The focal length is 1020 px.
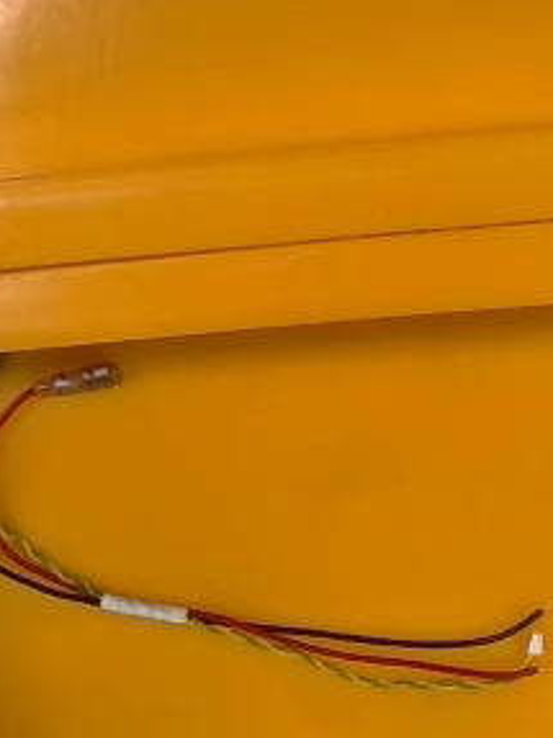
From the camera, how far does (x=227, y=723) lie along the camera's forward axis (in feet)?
0.939

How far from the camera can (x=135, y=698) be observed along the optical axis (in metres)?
0.290

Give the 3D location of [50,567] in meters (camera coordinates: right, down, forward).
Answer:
(-0.063, 0.056, 0.286)

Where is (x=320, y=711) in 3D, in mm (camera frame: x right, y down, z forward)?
(12, 98, 281)

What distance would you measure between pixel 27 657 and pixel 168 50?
0.168m

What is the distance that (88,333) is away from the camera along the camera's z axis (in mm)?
207

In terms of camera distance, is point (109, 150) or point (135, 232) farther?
point (109, 150)

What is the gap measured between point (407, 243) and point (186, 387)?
9.5 cm

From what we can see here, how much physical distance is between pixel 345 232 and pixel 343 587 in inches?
4.53

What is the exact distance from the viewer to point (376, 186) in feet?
0.637

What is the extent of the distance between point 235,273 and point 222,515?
95mm

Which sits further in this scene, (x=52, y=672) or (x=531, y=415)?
(x=52, y=672)

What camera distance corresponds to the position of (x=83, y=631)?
11.35 inches

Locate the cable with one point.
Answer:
[178,613]

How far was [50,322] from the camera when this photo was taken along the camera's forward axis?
208 millimetres

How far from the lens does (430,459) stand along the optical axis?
0.265 meters

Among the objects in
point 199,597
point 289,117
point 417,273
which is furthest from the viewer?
point 199,597

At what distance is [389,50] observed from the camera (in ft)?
0.826
